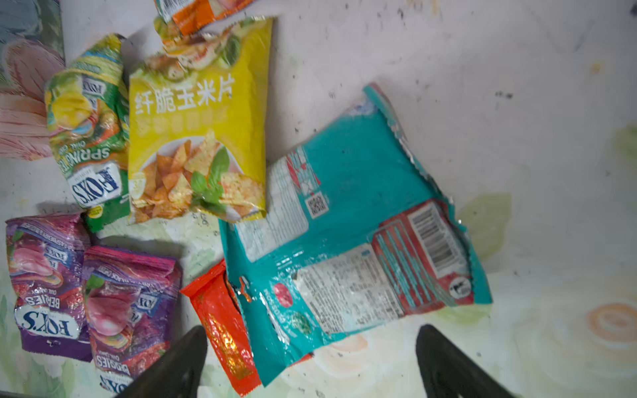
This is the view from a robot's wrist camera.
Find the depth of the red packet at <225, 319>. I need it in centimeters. About 18.7 centimeters from the camera.
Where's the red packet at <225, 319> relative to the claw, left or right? From what I can see, left.
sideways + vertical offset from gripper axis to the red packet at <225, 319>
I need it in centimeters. Move the gripper 7.5 centimeters left and 7.4 centimeters down.
